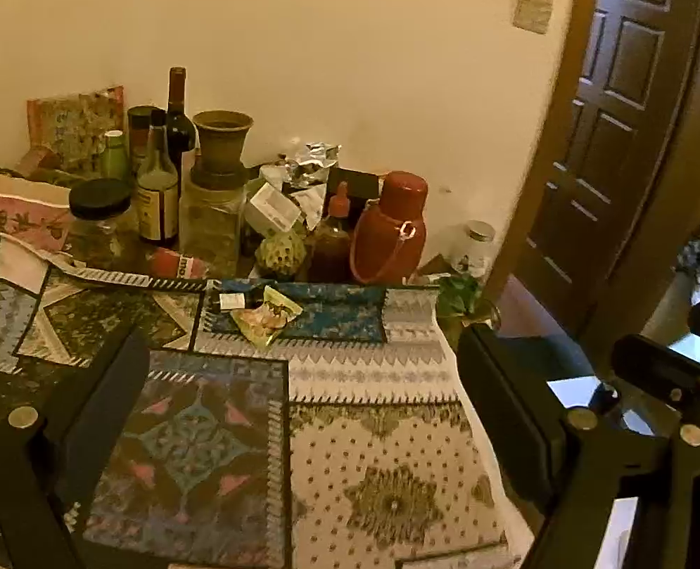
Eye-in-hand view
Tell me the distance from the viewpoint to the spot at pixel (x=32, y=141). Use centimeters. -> The picture puts the spot at pixel (x=32, y=141) at a depth of 68.5 cm.
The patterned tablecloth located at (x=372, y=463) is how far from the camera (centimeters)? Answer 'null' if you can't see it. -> Looking through the camera, the patterned tablecloth located at (x=372, y=463) is about 44.4 cm away.
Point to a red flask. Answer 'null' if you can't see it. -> (x=389, y=226)
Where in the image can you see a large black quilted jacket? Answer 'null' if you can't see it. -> null
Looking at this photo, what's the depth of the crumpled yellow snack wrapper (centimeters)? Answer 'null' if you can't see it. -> The distance between the lens and the crumpled yellow snack wrapper is 58.0 cm.
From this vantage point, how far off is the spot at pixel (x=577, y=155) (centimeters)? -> From the look of it, the spot at pixel (x=577, y=155) is 162.9 cm from the camera.
